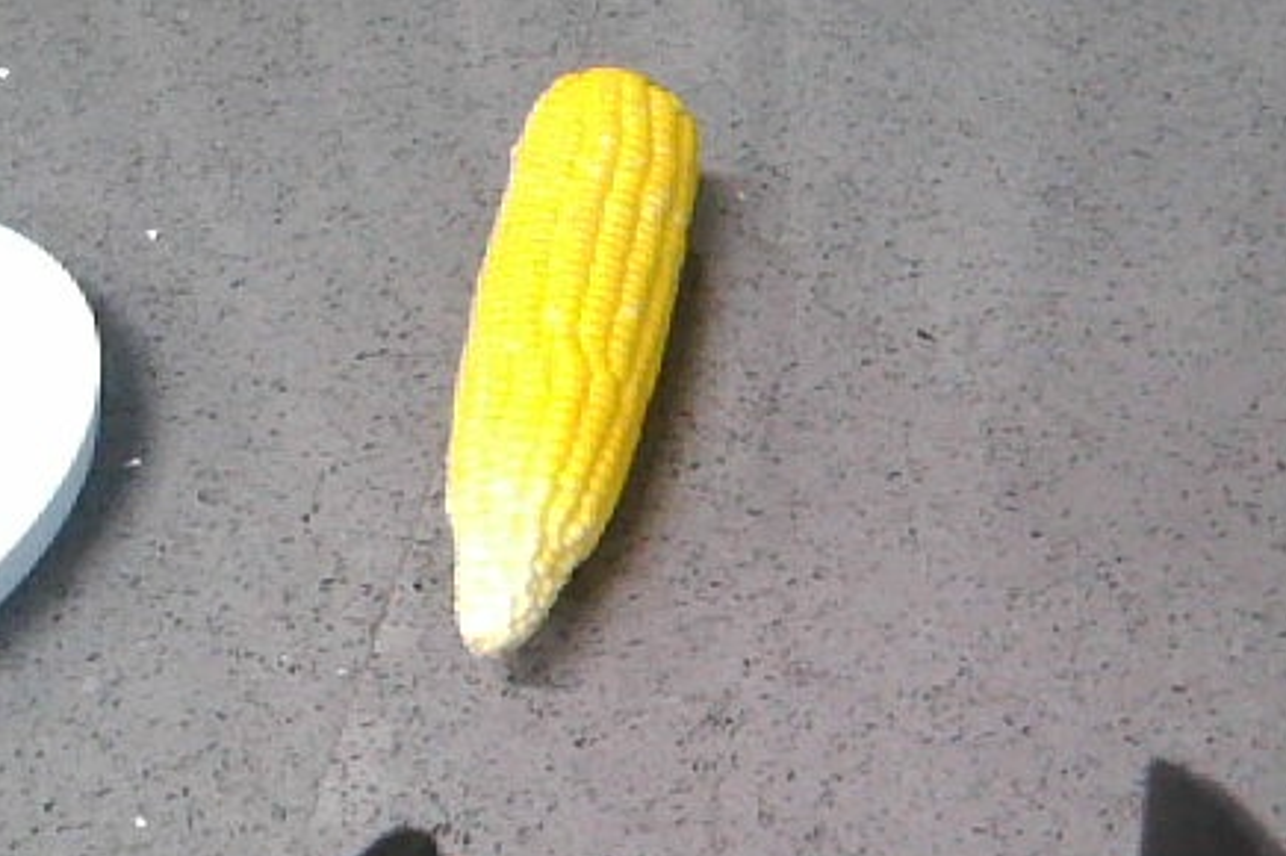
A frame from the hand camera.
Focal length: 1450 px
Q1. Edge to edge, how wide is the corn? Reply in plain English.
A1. Something like 45 mm.

